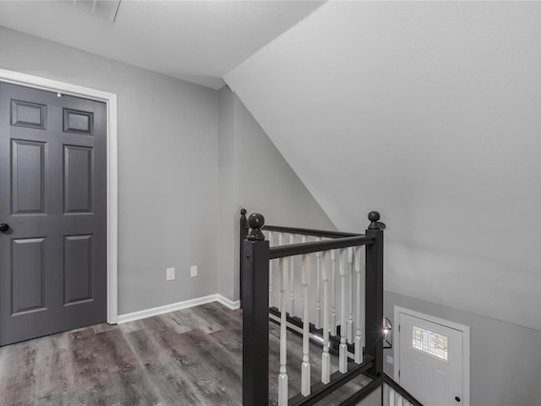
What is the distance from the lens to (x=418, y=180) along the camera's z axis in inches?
92.4

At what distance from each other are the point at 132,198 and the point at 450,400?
3922 mm

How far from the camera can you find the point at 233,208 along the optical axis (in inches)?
122

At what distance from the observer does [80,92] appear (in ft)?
8.32

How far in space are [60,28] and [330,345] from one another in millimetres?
3086

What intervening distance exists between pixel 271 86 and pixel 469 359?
3.35m

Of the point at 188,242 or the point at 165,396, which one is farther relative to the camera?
the point at 188,242

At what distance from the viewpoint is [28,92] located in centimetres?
235

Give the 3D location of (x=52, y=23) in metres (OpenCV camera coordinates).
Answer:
(-1.59, -1.31, 2.18)

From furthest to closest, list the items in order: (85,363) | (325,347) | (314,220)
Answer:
(314,220)
(85,363)
(325,347)

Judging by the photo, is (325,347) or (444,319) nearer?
(325,347)

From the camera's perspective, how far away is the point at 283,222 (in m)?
3.58

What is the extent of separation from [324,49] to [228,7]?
693mm

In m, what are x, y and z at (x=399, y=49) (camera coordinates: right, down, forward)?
(0.79, -0.94, 1.77)

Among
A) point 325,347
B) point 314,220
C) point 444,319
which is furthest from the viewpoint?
point 314,220

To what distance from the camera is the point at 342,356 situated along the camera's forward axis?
1699 millimetres

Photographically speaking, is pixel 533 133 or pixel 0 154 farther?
pixel 0 154

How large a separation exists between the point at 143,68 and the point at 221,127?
36.9 inches

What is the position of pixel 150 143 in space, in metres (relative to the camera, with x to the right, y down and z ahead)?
(-1.17, -0.58, 2.90)

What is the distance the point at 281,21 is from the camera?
2.03 meters

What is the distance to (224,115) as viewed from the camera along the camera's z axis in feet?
10.8

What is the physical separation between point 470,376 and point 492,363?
31cm

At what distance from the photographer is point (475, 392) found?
9.70 feet
